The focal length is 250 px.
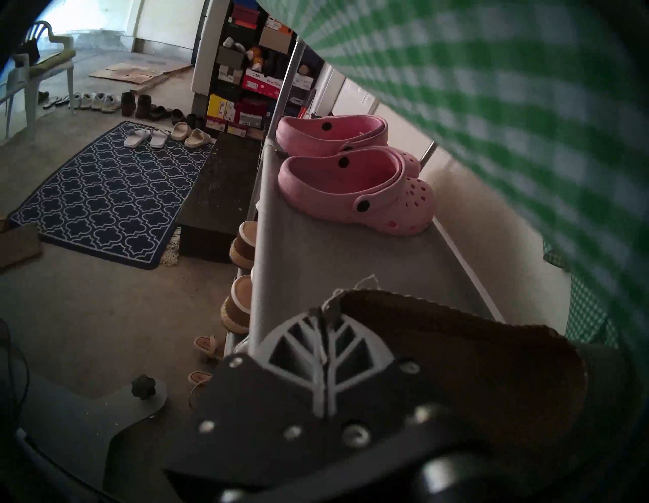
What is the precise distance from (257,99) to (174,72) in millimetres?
2275

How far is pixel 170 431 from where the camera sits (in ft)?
1.830

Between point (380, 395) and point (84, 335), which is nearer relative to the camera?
point (380, 395)

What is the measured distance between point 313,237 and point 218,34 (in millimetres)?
2004

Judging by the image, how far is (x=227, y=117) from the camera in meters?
1.777

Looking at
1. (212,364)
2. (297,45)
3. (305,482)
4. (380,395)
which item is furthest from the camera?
(212,364)

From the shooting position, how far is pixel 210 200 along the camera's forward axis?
3.456ft

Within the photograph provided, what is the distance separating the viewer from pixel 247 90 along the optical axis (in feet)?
5.475

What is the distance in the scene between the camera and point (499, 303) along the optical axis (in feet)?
0.927

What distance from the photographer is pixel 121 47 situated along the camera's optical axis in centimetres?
296.3

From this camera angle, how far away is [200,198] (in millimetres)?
1042

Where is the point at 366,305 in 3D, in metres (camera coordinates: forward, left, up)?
(0.133, -0.025, -0.032)

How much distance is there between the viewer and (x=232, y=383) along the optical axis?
70 mm

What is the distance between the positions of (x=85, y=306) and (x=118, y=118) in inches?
63.88

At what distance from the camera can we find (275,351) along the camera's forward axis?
8.4 centimetres

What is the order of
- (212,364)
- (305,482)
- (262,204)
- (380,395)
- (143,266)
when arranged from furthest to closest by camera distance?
(143,266) → (212,364) → (262,204) → (380,395) → (305,482)

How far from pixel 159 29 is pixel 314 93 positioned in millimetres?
3631

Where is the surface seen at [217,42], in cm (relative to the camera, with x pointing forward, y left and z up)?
(148.7, 72.5, 141.8)

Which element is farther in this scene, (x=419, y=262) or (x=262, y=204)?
(x=419, y=262)

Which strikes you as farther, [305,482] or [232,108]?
[232,108]

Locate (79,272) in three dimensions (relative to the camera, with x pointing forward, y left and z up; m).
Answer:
(0.744, 0.872, -0.098)

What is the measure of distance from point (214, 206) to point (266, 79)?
1.161 meters

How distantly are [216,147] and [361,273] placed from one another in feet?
4.834
